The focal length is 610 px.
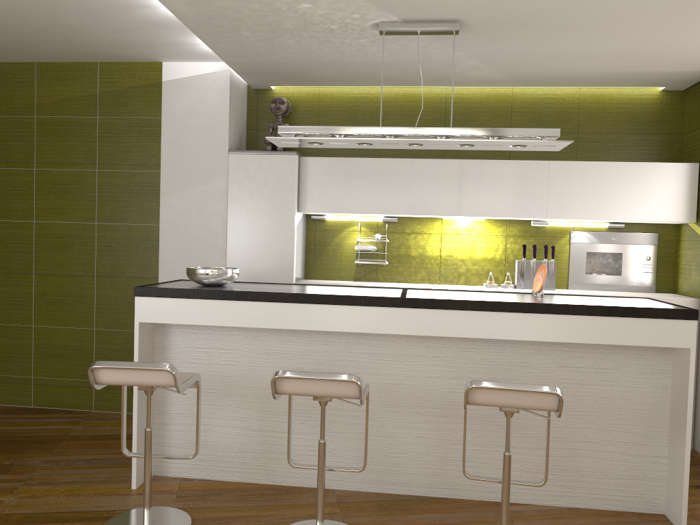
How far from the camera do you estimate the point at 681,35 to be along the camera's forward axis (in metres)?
3.50

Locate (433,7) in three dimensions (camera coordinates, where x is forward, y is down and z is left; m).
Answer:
(3.20, -1.34, -0.44)

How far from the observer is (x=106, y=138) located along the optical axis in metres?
4.74

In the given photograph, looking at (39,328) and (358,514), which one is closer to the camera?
(358,514)

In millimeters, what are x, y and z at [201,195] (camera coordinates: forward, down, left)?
(4674, -519, 1146)

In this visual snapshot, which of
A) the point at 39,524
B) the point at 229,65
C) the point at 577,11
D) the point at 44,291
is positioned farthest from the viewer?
the point at 44,291

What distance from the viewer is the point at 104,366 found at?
267cm

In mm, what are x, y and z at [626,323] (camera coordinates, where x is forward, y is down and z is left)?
(3065, 309, -1398)

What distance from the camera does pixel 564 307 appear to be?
3.09m

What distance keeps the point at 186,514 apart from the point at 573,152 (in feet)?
12.4

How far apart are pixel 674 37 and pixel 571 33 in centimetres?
61

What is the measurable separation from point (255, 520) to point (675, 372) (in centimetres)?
232

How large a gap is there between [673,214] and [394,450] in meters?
2.73

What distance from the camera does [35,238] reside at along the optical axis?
15.9ft

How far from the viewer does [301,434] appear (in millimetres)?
3481

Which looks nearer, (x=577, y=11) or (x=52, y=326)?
(x=577, y=11)

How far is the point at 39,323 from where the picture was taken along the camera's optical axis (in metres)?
4.86

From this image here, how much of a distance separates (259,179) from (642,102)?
3.04 m

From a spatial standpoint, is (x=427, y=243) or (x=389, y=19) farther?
(x=427, y=243)

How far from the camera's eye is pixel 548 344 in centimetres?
331

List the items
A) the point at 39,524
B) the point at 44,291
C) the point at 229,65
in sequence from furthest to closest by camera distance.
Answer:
1. the point at 44,291
2. the point at 229,65
3. the point at 39,524

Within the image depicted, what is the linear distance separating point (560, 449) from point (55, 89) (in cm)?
446

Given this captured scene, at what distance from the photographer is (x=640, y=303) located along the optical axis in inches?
131
